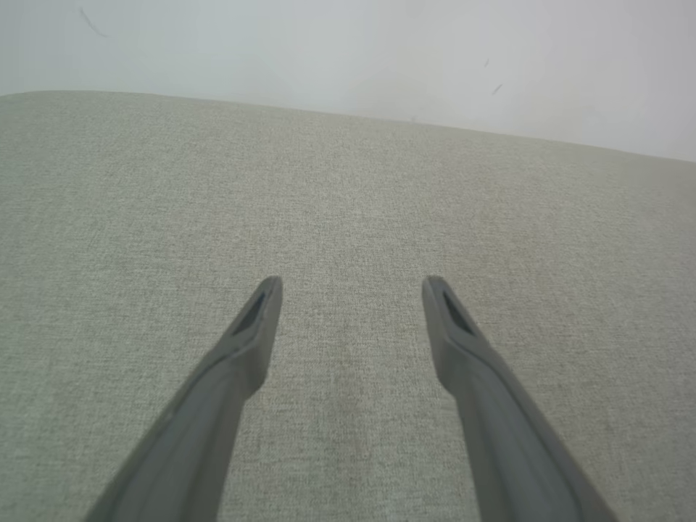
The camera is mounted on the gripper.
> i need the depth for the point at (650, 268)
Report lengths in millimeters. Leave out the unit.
254
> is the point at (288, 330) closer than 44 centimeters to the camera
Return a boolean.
true
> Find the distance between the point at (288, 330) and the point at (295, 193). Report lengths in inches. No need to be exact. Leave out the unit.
4
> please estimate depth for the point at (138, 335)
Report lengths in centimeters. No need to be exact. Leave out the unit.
17
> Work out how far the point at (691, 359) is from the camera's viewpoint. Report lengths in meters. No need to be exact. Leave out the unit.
0.21
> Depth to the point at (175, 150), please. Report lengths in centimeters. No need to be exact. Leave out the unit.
27
